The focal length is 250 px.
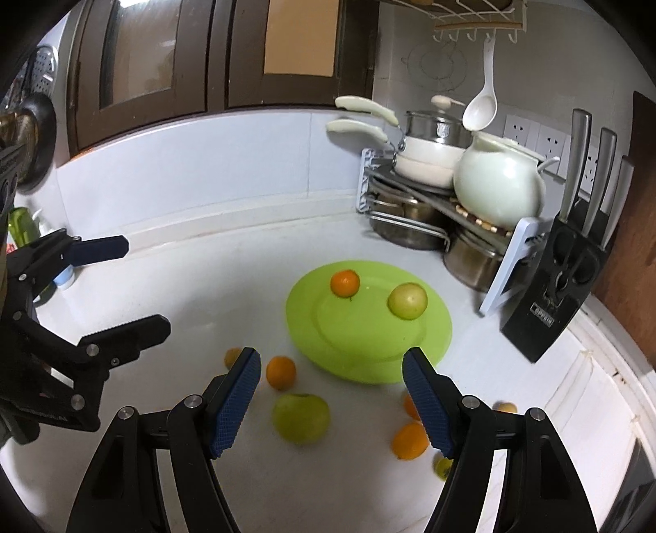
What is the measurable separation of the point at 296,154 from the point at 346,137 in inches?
4.73

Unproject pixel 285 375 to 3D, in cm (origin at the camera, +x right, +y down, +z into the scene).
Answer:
(-4.5, 9.1, 23.3)

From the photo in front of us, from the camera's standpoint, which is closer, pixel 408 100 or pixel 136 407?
pixel 136 407

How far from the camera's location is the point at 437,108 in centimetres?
37.6

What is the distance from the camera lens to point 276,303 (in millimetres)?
345

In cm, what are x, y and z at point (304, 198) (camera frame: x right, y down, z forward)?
(-6.2, -18.9, 54.9)

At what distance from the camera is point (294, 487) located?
16.3 cm

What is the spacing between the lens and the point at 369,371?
0.824 ft

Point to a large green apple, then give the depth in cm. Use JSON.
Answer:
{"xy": [301, 416], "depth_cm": 18.2}

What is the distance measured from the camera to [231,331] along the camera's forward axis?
29.9cm

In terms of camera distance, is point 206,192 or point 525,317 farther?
point 206,192

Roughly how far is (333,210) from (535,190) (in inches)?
17.38

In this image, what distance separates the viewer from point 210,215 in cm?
47.1

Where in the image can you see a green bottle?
(19,226)

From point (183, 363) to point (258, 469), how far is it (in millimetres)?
152

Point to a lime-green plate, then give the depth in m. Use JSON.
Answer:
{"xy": [369, 332], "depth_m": 0.309}

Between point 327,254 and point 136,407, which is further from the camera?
point 327,254

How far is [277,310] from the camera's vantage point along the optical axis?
33.6 cm

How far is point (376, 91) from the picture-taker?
0.490m

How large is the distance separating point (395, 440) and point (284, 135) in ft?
1.753
